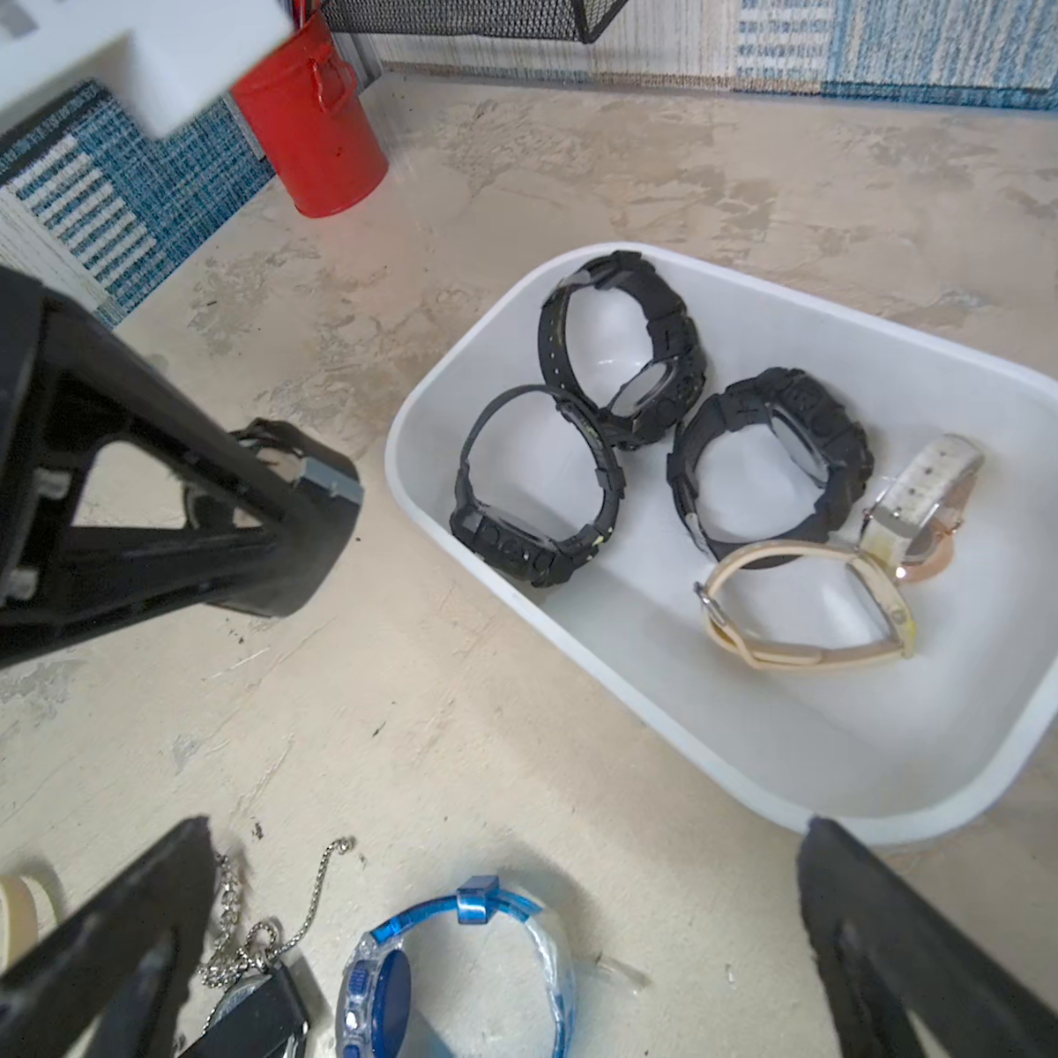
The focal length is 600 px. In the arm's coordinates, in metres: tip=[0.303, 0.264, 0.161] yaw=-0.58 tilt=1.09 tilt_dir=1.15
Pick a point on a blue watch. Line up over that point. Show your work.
Blue watch: at (373, 1016)
Spot straight below the gripper: (627, 920)
Offset right in the image ≈ -0.081 m
Offset up in the image ≈ -0.026 m
Image right, in the arm's axes = (cos(yaw), sin(yaw)) = (cos(-0.58), sin(-0.58)) = (0.836, -0.548)
Image up, in the arm's axes = (-sin(yaw), cos(yaw)) = (0.548, 0.836)
Move = offset right × image right + offset up × image up = -0.081 × (0.836, -0.548) + (-0.026) × (0.548, 0.836) = (-0.082, 0.023) m
New position = tip + move = (0.303, 0.264) + (-0.082, 0.023) = (0.221, 0.287) m
Distance to move = √((-0.082)² + 0.023²) = 0.085 m
Lined up before moving (within 0.02 m)? 0.085 ≥ 0.02, so no
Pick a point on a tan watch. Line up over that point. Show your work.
Tan watch: at (914, 519)
Spot straight below the gripper: (627, 920)
Offset right in the image ≈ 0.113 m
Offset up in the image ≈ 0.104 m
Image right, in the arm's axes = (cos(yaw), sin(yaw)) = (cos(-0.58), sin(-0.58)) = (0.836, -0.548)
Image up, in the arm's axes = (-sin(yaw), cos(yaw)) = (0.548, 0.836)
Move = offset right × image right + offset up × image up = 0.113 × (0.836, -0.548) + 0.104 × (0.548, 0.836) = (0.151, 0.025) m
New position = tip + move = (0.303, 0.264) + (0.151, 0.025) = (0.454, 0.289) m
Distance to move = √(0.151² + 0.025²) = 0.153 m
Lined up before moving (within 0.02 m)? 0.153 ≥ 0.02, so no
